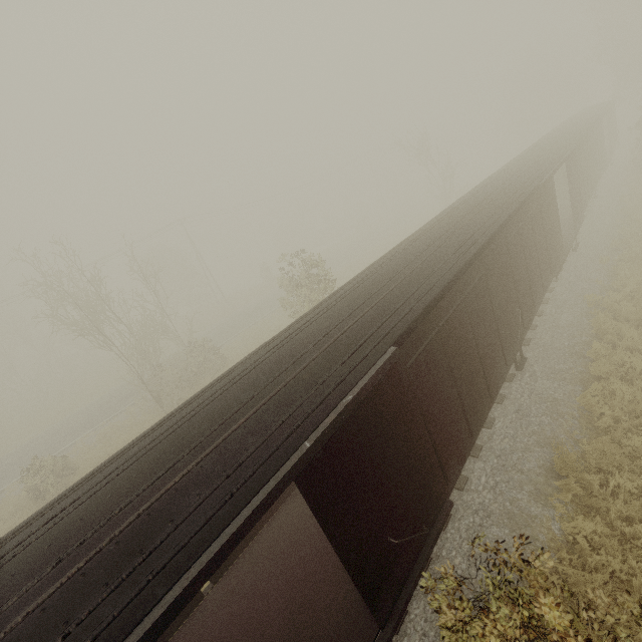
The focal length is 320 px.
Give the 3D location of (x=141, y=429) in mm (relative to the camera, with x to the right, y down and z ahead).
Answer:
(-10494, 6379, 18812)

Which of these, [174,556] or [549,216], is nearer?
[174,556]

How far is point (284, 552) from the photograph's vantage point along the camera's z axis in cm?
658

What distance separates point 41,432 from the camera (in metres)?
25.6

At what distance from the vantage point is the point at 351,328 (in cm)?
585

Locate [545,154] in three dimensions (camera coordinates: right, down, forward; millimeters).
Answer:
(10608, -7855, 15188)

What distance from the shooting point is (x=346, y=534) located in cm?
434

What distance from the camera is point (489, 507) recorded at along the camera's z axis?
716 centimetres

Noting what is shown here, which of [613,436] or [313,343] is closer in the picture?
[313,343]

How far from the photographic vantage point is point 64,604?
2.90m

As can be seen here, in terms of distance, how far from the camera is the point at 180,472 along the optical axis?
3918 mm

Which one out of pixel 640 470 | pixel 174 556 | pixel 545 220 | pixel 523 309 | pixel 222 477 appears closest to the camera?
pixel 174 556

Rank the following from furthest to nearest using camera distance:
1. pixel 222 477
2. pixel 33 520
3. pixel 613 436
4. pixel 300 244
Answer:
pixel 300 244 > pixel 613 436 > pixel 33 520 > pixel 222 477

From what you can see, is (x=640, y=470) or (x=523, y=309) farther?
(x=523, y=309)

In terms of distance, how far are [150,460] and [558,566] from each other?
7.07 metres

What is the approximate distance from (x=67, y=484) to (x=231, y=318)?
2081cm

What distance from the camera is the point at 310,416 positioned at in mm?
4168

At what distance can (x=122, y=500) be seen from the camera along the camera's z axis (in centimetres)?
382
